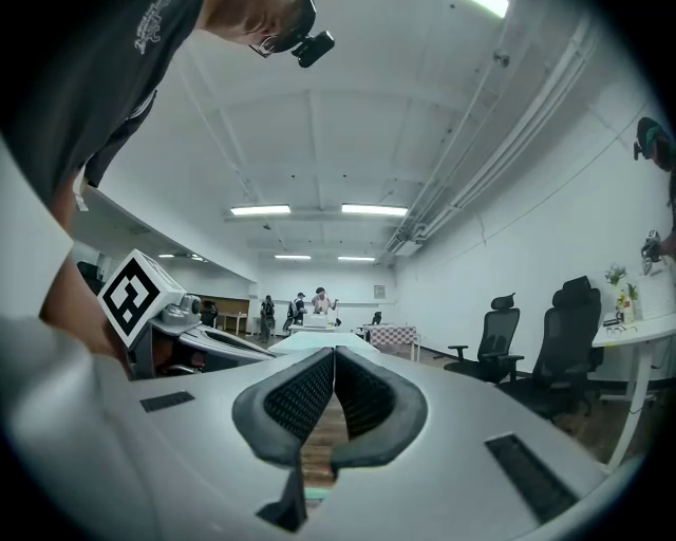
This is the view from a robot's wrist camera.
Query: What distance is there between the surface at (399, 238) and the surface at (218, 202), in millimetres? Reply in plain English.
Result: The 3D distance between the surface at (399, 238) and the surface at (218, 202) comes to 4918 millimetres.
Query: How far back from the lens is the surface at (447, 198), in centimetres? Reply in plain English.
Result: Along the camera's viewing axis, the surface at (447, 198) is 280.6 centimetres out.
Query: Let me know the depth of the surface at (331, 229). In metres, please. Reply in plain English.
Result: In camera coordinates, the surface at (331, 229) has a depth of 4.523 metres.
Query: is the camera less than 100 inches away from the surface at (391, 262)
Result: No.
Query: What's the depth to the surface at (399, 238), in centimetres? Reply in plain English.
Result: The depth of the surface at (399, 238) is 405.8 centimetres.
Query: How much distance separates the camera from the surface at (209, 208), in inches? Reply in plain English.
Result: The surface at (209, 208) lies at roughly 139.0 inches from the camera.
